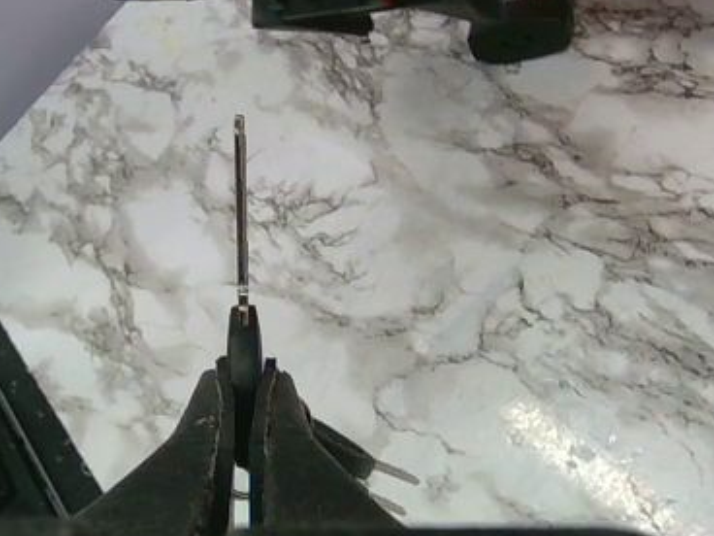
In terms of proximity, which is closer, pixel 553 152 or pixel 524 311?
pixel 524 311

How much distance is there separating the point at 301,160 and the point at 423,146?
8.7 cm

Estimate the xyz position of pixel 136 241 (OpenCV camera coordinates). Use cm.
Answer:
(-16.0, -1.9, 54.1)

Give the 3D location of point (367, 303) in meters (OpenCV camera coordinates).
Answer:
(0.005, 0.020, 0.426)

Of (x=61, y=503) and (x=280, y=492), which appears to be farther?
(x=61, y=503)

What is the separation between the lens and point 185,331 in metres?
0.476

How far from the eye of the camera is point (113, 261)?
1.778ft

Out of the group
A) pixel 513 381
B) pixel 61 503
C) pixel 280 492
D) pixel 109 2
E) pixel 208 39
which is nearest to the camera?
pixel 280 492

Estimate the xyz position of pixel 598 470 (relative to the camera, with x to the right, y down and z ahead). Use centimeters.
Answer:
(10.2, 8.6, 33.1)

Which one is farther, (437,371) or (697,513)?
(437,371)

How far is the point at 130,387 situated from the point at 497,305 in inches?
9.28

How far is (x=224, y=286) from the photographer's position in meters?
0.481

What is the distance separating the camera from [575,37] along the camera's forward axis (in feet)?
1.496

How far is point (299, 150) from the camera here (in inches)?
20.18

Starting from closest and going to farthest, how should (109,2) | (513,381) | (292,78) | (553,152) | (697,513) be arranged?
(697,513) < (513,381) < (553,152) < (292,78) < (109,2)

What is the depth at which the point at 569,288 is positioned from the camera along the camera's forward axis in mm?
379

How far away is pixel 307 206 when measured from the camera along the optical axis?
48.3 centimetres

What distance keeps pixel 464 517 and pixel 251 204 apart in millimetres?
253

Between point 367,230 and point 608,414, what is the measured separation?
175mm

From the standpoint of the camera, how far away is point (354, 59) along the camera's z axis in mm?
534

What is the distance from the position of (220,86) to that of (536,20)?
0.254 m

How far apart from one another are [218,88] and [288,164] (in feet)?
0.397

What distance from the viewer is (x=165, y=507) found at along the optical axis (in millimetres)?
81
